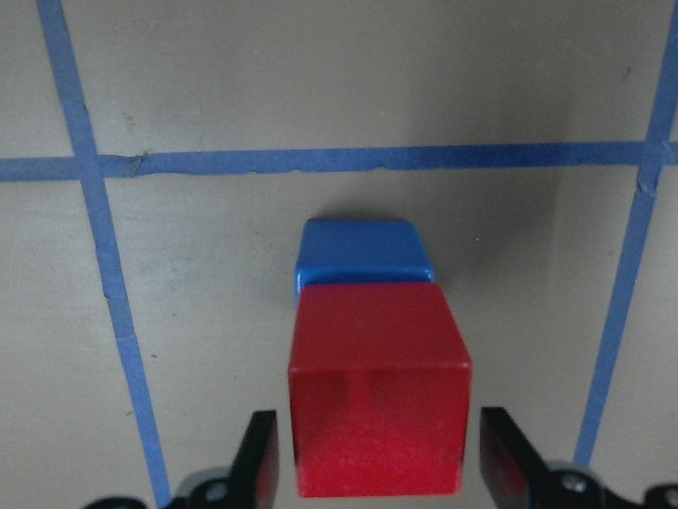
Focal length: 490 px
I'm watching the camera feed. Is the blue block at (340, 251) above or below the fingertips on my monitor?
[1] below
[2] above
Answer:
2
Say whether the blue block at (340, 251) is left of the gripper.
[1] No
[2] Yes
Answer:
2
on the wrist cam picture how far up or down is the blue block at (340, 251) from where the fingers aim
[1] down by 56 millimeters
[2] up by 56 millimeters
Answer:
2
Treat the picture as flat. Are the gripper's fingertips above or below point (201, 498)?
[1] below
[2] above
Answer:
2
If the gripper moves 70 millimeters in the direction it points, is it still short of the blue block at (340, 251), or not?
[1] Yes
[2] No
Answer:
2
